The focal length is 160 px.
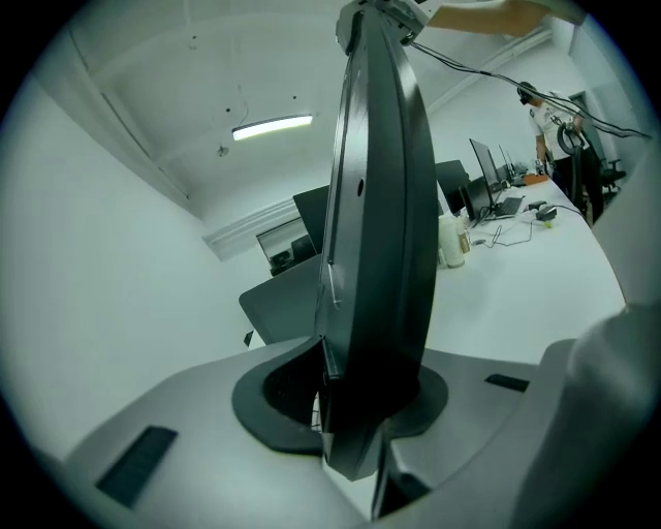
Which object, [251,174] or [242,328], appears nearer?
[242,328]

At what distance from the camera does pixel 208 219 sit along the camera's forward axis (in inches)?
99.93

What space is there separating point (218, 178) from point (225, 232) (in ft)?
4.006

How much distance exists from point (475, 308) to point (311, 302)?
0.409 m

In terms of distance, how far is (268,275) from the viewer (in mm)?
3063

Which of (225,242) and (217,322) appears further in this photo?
(225,242)

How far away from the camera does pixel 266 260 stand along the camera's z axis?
10.096 feet

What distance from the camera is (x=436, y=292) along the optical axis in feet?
1.401

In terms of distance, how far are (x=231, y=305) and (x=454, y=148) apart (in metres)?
5.494

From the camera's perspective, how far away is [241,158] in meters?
2.508

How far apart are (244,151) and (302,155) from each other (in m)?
1.280

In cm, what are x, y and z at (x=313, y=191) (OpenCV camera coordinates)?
(-6.9, -24.8, 53.5)

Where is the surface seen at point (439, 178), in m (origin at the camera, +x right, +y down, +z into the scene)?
(0.729, -0.561, 0.873)

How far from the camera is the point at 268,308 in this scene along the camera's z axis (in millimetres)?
362

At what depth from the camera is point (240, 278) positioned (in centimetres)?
284.8

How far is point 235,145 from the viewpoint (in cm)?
216.0

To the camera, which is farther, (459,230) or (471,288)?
(459,230)

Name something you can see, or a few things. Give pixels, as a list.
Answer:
- dark slab [376,208]
